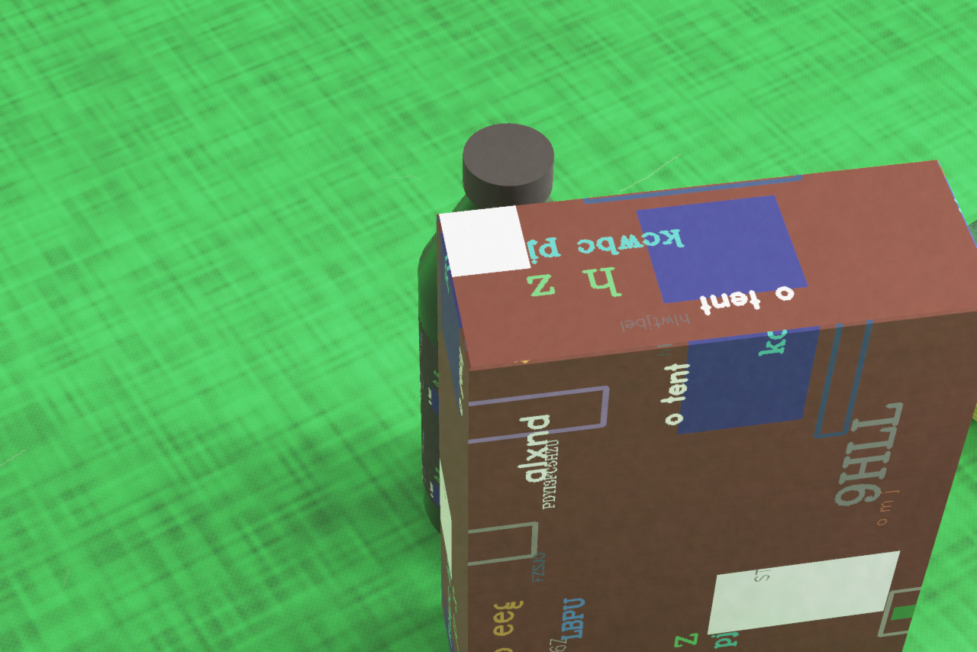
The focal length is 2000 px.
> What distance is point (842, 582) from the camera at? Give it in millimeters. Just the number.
672
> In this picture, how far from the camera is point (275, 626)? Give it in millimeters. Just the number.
748
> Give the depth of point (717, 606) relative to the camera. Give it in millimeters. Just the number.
671
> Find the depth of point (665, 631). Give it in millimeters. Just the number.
677
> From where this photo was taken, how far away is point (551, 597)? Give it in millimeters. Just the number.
650
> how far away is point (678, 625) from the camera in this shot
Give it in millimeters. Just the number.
676
